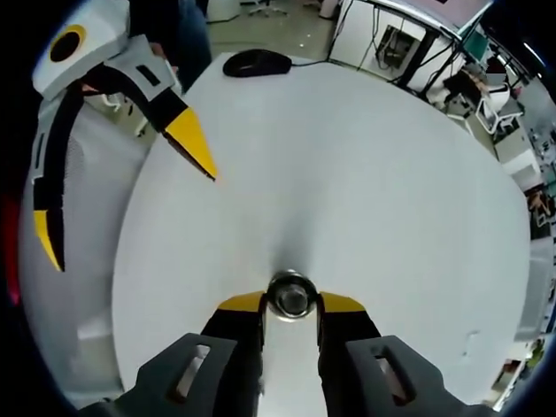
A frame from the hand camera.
**Question:** What's the spatial distance between the washer located at (x=292, y=297) and the black mouse located at (x=257, y=62)?
**Answer:** 0.312 m

**Question:** Find the real distance, not the image one, between the spot at (x=334, y=147) and the spot at (x=332, y=243).
**Answer:** 0.114 m

**Question:** What's the distance to the black mouse located at (x=257, y=62) from the camera position?
**Answer:** 0.227 m

**Question:** distance from camera to the washer located at (x=292, y=297)?
**Answer:** 0.112 m

